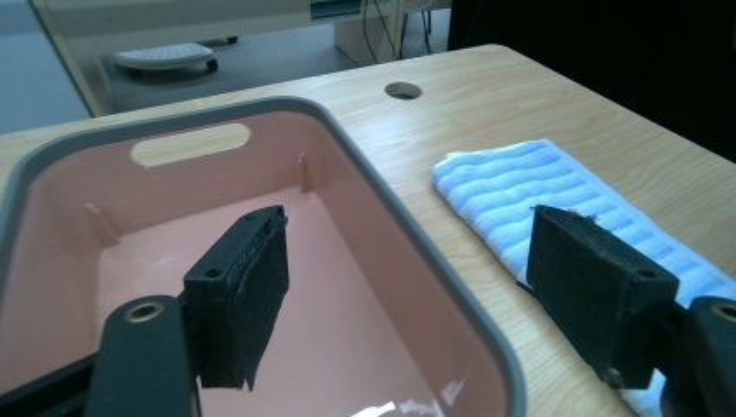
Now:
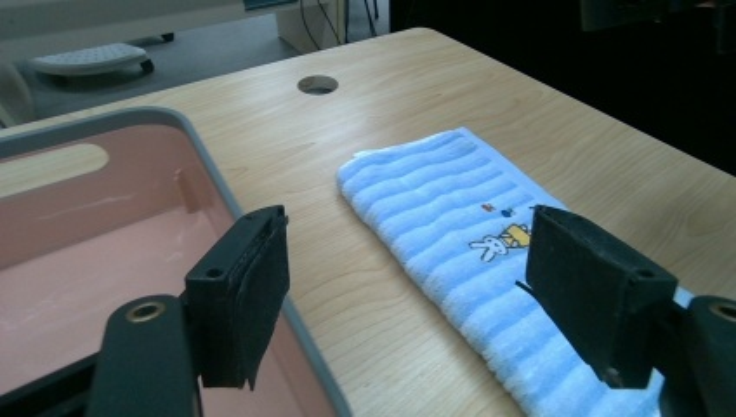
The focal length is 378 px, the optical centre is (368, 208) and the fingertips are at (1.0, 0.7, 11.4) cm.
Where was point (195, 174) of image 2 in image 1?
[318, 158]
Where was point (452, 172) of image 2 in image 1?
[538, 178]
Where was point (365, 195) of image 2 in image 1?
[461, 191]
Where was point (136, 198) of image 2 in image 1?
[260, 176]
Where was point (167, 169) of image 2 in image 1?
[294, 152]
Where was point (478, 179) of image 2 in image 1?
[562, 186]
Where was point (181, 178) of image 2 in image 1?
[303, 160]
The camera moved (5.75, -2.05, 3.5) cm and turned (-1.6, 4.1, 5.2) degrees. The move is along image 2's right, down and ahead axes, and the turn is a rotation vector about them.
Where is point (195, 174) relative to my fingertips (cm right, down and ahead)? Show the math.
Match in image 1: (318, 158)
Lens distortion: small
Corrected for the turn = (318, 158) rotated by (1.6, -4.1, -5.2) degrees = (285, 153)
Parallax in x = 285 - 195 = 90 px
Pixels from centre = 285 - 368 = -83 px
Depth = (focal length * move right - pixels from centre * move ahead) / parallax = (378 * 5.75 - (-83) * 3.5) / 90 = (2173.5 - (-290.5)) / 90 = 2464 / 90 = 27.4 cm
Right of the camera = (x - centre x) * depth / focal length = (195 - 368) * 27.4 / 378 = -12.5 cm
Down from the camera = (y - centre y) * depth / focal length = (174 - 208) * 27.4 / 378 = -2.5 cm
Offset = (right, down, depth) - fingertips = (-12.5, -2.5, 27.4) - (1.0, 0.7, 11.4) = (-13.5, -3.2, 16.0) cm
Between the fingers? no
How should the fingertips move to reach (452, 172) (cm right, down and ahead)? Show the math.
Match in image 1: (538, 178)
Lens distortion: small
Corrected for the turn = (538, 178) rotated by (1.6, -4.1, -5.2) degrees = (503, 155)
Parallax in x = 503 - 452 = 51 px
Pixels from centre = 503 - 368 = 135 px
Depth = (focal length * move right - pixels from centre * move ahead) / parallax = (378 * 5.75 - 135 * 3.5) / 51 = (2173.5 - 472.5) / 51 = 1701 / 51 = 33.4 cm
Right of the camera = (x - centre x) * depth / focal length = (452 - 368) * 33.4 / 378 = 7.4 cm
Down from the camera = (y - centre y) * depth / focal length = (172 - 208) * 33.4 / 378 = -3.2 cm
Offset = (right, down, depth) - fingertips = (7.4, -3.2, 33.4) - (1.0, 0.7, 11.4) = (6.4, -3.9, 22.0) cm
Between the fingers? no
